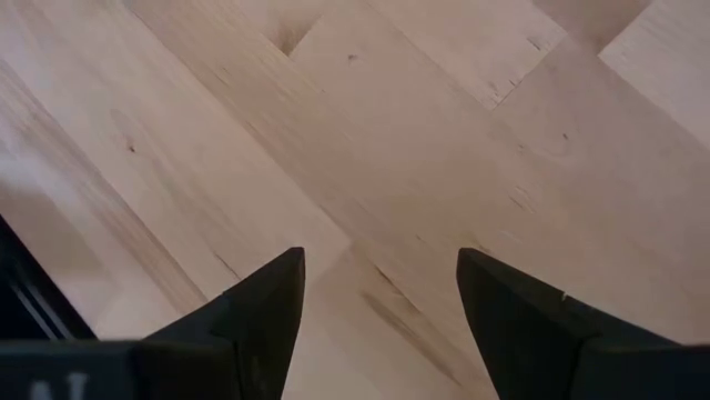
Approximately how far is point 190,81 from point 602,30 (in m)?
0.220

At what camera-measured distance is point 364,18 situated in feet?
0.615

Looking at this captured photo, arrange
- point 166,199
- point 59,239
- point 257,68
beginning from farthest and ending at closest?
point 59,239 > point 166,199 > point 257,68

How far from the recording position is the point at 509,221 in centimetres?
17.4

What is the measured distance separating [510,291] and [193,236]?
7.90 inches

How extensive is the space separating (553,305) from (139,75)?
0.260 meters

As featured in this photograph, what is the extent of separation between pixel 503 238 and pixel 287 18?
164 millimetres

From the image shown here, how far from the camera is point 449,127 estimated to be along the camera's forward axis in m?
0.179

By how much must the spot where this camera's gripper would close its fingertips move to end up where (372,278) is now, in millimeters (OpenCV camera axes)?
(-1, 23, 86)

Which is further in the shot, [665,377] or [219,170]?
[219,170]

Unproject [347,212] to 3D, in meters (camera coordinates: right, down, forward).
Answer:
(-0.004, 0.006, 0.197)

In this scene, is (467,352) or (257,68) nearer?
(467,352)

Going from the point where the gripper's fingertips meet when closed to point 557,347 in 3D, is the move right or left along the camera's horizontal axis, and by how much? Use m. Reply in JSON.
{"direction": "right", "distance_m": 0.026}

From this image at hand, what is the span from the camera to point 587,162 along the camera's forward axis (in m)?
0.163

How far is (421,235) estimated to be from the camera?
0.186m

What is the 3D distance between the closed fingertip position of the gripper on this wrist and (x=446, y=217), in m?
0.082

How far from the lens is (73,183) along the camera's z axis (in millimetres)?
253

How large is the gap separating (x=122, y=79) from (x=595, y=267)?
294 mm

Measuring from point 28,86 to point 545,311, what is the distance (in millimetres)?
351

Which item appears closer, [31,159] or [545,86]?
[545,86]

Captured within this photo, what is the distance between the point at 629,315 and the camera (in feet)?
0.532

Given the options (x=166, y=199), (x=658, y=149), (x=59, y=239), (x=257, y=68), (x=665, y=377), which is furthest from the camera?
(x=59, y=239)

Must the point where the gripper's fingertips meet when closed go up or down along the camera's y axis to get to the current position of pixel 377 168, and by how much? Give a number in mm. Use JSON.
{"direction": "up", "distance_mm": 36}

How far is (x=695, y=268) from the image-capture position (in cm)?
15.3

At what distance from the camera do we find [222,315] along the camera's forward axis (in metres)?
0.064

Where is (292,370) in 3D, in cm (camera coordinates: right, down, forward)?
(-3.7, 10.0, 21.2)

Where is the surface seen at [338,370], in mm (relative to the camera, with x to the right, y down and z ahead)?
(-9, 96, 203)
